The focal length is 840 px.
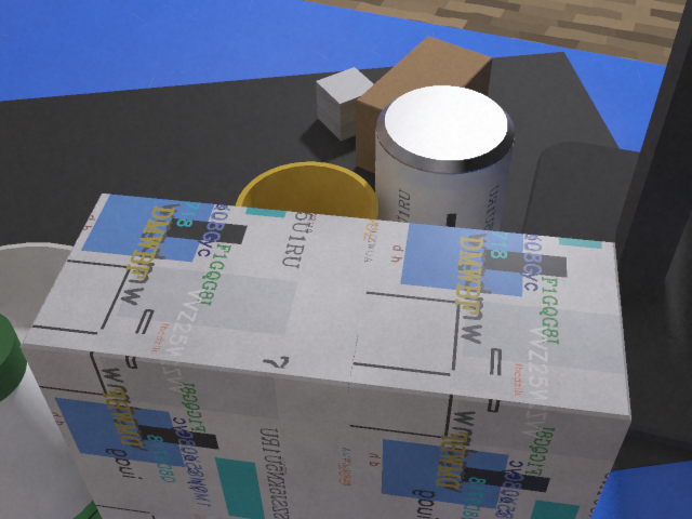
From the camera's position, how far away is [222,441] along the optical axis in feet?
0.756

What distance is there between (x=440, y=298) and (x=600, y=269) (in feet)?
0.148

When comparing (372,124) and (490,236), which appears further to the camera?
(372,124)

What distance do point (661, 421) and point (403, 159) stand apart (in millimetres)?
182

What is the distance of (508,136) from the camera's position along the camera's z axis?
0.391 meters

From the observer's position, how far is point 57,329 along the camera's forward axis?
21.5 centimetres

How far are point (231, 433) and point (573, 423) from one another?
0.294 feet

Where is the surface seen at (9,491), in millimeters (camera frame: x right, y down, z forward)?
(-106, 73, 263)

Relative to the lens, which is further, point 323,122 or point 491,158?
point 323,122

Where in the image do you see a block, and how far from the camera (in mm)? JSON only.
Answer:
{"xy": [341, 101], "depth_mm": 562}

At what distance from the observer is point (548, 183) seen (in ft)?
1.753

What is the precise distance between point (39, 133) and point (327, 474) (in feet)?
1.455

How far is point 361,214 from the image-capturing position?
42.5 centimetres

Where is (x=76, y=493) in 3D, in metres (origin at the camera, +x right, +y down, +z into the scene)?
(-0.090, 0.078, 0.278)

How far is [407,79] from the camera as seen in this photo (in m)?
0.540

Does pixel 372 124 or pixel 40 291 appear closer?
pixel 40 291

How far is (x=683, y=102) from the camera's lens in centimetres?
37.0

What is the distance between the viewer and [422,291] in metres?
0.222
